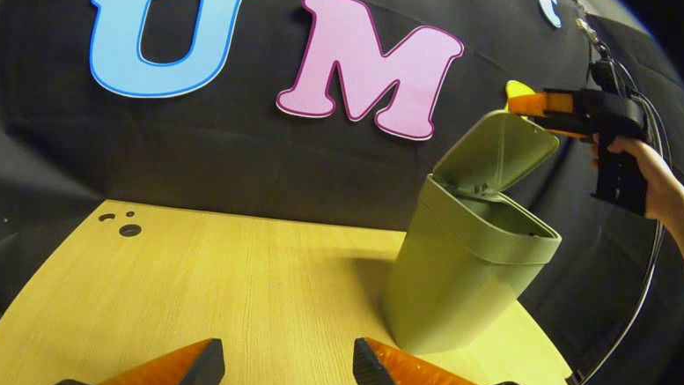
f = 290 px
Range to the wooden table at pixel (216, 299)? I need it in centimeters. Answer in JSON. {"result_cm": 41.5}
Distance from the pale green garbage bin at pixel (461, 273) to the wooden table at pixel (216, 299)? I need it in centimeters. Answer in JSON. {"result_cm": 39.4}
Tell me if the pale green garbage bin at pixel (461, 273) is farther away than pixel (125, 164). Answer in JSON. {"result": false}
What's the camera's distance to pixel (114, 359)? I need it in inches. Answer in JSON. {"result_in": 8.8}
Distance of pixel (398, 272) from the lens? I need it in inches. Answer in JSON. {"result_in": 19.9}
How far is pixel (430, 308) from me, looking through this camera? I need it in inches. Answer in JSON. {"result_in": 15.4}
